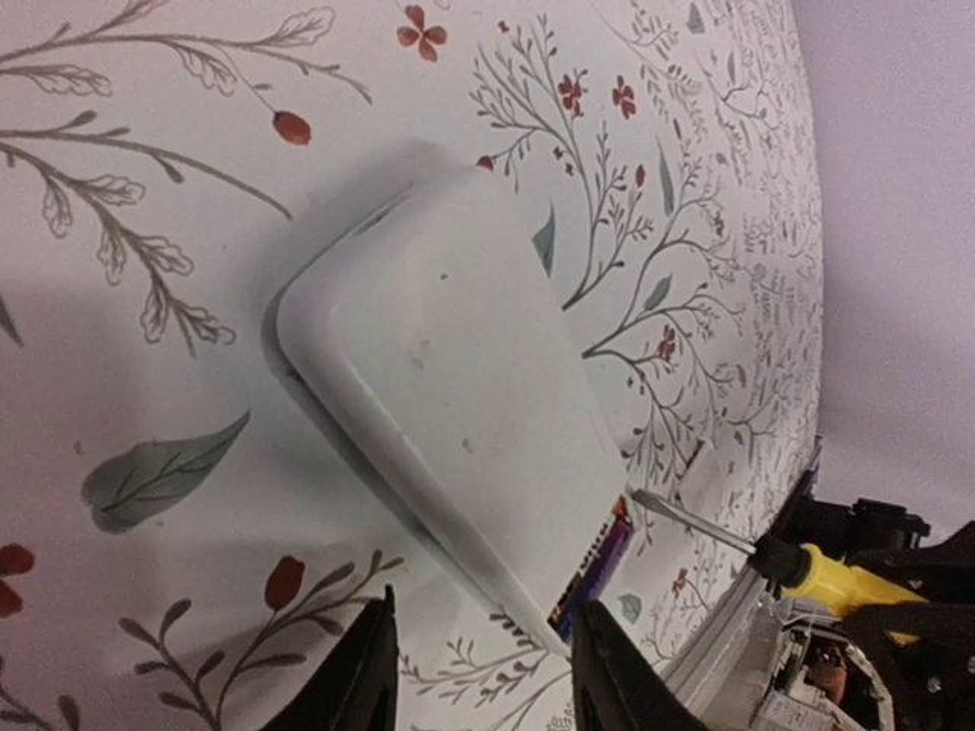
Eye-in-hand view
The screwdriver at pixel (x=800, y=570): nearer than 0.07 m to the end effector's fingertips? Write 1 for yes and 0 for no.
Answer: 0
